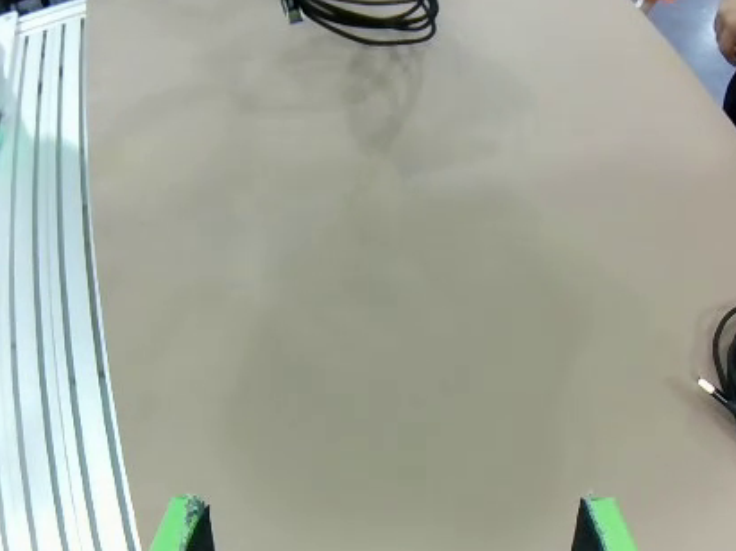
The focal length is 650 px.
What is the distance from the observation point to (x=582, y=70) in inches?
23.16

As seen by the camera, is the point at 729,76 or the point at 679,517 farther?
the point at 729,76

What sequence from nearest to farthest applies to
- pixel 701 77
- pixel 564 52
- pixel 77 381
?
pixel 77 381 < pixel 564 52 < pixel 701 77

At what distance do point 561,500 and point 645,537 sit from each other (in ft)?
0.207

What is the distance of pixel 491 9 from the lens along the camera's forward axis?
2.077 ft

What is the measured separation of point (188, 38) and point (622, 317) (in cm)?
47.1

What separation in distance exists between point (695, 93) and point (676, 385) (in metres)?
0.337

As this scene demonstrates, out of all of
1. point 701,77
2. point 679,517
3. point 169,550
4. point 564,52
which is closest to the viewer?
point 169,550

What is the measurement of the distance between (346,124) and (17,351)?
1.265ft

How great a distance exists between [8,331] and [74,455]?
0.522 ft

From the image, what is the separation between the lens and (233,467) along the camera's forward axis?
1.244 ft

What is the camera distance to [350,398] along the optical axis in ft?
1.332

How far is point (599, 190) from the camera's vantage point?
0.507 metres

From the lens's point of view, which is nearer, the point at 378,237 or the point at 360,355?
the point at 360,355

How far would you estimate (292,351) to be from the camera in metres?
0.422

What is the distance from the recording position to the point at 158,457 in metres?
0.380

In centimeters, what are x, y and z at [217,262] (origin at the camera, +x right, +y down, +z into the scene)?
(-10.8, -1.1, 45.7)

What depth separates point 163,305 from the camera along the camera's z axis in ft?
1.435

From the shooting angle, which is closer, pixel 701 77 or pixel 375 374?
pixel 375 374

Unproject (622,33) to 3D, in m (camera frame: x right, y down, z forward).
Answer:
(0.272, -0.269, 0.631)

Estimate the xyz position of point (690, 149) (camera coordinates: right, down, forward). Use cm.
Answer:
(29.8, -12.4, 54.3)

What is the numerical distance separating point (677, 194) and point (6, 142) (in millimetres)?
759

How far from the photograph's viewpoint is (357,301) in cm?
44.4
